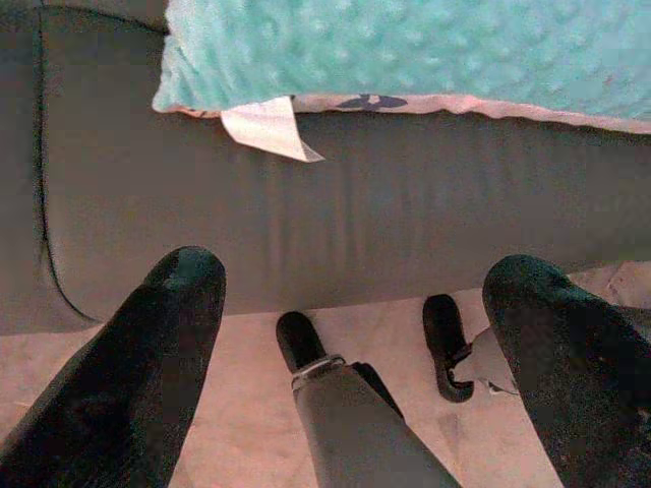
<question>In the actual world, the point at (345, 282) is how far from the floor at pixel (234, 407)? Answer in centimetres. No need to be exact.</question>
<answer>Approximately 50 centimetres.</answer>
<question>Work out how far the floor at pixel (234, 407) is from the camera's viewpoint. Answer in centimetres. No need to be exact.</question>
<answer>Estimated at 69 centimetres.</answer>
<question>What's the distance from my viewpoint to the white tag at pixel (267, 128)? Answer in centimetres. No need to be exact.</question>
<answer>23 centimetres from the camera.</answer>
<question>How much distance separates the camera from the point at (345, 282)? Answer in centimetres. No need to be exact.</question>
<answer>Looks like 28 centimetres.</answer>
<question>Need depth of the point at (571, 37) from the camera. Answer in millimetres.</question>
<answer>Estimated at 205 millimetres.</answer>
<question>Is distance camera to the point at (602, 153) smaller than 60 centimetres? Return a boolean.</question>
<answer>True</answer>
